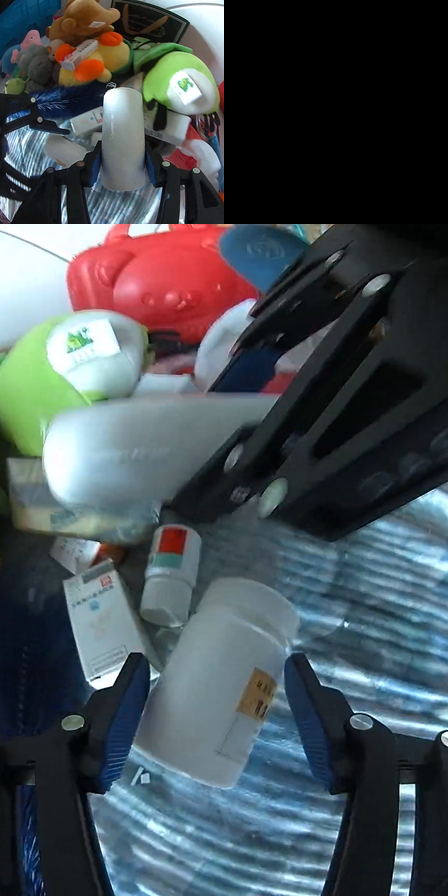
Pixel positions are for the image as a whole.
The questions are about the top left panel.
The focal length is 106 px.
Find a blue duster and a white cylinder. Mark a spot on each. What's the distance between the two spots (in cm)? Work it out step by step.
Blue duster: pixel (67, 100), depth ≈ 17.1 cm
White cylinder: pixel (123, 131), depth ≈ 9.7 cm
Offset across the image ≈ 10.8 cm
Depth offset = 17.1 - 9.7 = 7.4 cm
Distance = sqrt(offset across the image^2 + depth offset^2) = sqrt(10.8^2 + 7.4^2) = 13.1 cm
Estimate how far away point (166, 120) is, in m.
0.135
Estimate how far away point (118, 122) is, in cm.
9.9
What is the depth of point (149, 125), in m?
0.149
